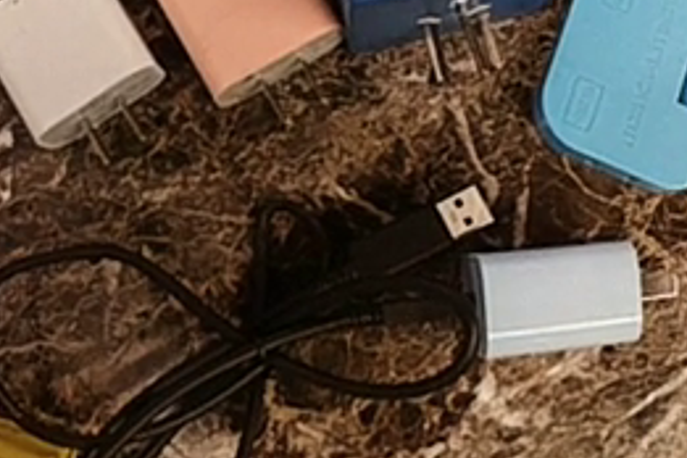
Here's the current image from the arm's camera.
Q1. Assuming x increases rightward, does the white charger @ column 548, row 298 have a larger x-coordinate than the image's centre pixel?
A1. Yes

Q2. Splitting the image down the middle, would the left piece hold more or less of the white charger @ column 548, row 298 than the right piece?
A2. Less

